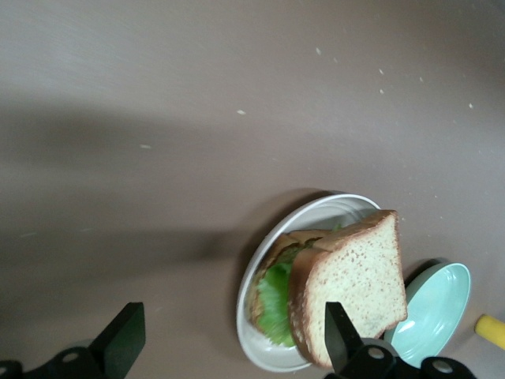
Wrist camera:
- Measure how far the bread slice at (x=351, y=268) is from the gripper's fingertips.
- Approximately 12.3 centimeters
